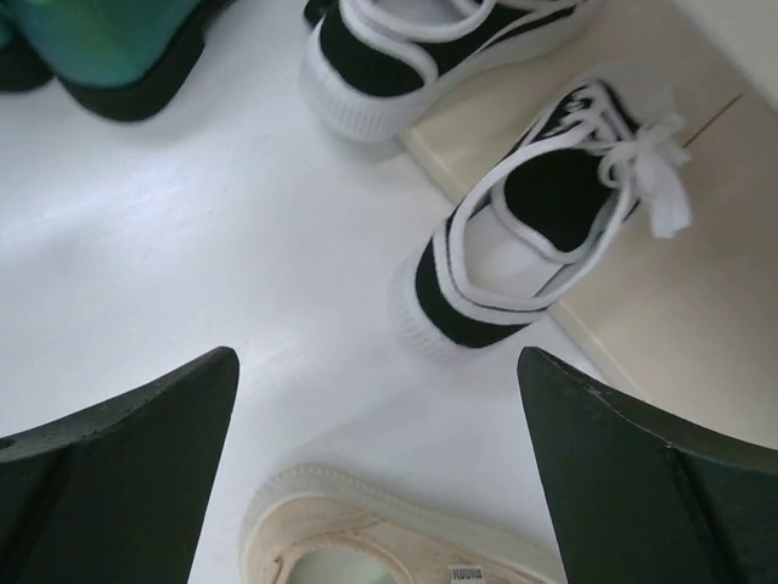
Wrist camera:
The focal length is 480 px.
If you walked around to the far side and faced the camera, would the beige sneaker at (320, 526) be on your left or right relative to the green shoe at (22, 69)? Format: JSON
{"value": "left"}
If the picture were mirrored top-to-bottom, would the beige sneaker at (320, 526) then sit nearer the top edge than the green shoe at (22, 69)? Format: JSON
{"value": "yes"}
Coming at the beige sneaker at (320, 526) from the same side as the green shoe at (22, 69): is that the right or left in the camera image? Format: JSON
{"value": "left"}
